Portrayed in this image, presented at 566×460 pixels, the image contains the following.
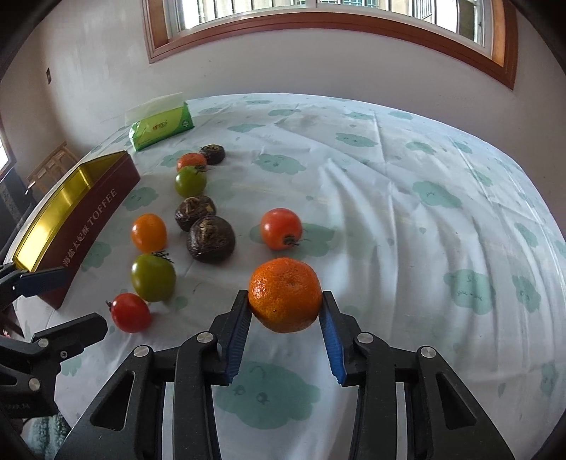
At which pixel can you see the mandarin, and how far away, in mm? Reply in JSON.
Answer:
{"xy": [285, 294], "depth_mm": 100}

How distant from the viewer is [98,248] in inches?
7.39

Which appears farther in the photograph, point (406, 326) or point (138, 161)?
point (138, 161)

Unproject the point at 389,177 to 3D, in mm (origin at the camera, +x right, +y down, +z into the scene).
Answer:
(125, -74, 229)

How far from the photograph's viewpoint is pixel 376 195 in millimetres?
208

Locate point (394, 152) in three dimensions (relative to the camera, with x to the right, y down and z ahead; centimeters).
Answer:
(16.3, -12.8, 27.2)

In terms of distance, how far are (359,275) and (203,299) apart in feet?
0.384

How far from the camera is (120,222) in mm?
213

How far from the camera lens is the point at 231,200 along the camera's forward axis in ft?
0.717

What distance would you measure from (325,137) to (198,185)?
20.4 cm

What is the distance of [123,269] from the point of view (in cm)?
16.9

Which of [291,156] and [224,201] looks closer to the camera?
[224,201]

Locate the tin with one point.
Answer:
[96, 216]

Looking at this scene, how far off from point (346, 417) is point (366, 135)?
0.362 m

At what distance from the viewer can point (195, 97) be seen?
77.6 cm

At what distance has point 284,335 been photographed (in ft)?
0.432

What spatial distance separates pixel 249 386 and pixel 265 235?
107mm

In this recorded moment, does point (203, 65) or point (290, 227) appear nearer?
point (290, 227)

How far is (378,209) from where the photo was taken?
19.6 centimetres
